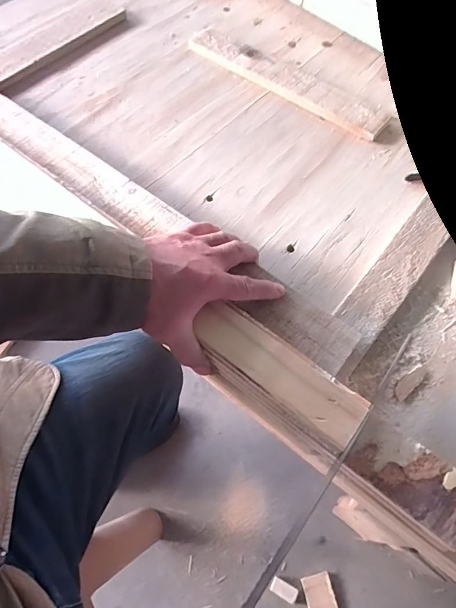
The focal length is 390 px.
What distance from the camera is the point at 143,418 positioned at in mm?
516

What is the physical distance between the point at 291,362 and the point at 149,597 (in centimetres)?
71.8

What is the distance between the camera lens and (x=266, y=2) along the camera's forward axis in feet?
2.617

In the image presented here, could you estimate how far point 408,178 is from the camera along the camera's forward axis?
544 millimetres

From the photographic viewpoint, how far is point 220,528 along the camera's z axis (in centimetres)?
85.9

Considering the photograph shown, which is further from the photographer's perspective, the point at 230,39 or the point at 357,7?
the point at 357,7

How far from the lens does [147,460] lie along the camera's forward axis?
36.11 inches

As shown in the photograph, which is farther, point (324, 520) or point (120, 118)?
point (324, 520)

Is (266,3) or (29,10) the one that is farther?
(266,3)

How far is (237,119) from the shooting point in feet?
1.969

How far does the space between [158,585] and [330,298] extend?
2.383 ft

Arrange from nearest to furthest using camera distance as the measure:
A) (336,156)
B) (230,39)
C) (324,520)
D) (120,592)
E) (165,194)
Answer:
1. (165,194)
2. (336,156)
3. (230,39)
4. (120,592)
5. (324,520)

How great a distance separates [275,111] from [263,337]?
1.327 feet

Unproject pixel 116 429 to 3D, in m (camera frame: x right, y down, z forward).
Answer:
(-0.139, 0.156, 0.486)

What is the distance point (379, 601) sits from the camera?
2.672 ft

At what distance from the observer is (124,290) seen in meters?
0.333

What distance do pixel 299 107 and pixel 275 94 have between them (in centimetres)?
4.4

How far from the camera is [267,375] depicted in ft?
1.160

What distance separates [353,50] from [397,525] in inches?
29.84

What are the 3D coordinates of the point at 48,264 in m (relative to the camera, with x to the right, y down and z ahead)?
(-0.138, -0.030, 0.300)

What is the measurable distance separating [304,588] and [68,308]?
0.815 m

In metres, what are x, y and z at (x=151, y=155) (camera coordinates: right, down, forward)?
(-0.108, -0.210, 0.551)

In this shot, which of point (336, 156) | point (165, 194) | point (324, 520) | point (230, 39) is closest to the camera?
point (165, 194)
